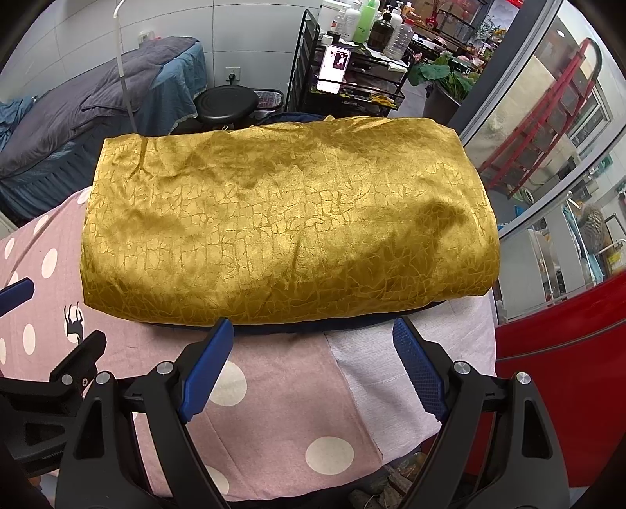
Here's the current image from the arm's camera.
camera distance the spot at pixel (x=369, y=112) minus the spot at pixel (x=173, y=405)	615 millimeters
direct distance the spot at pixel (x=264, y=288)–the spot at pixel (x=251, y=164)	116 millimeters
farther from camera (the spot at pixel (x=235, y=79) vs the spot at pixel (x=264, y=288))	The spot at pixel (x=235, y=79)
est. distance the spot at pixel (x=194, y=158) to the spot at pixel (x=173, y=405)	228 millimeters
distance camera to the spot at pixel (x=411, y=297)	215 millimeters
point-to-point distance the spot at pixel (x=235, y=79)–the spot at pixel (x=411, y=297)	1445 millimeters
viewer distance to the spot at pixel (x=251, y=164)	211 millimeters
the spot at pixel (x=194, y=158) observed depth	214 millimeters
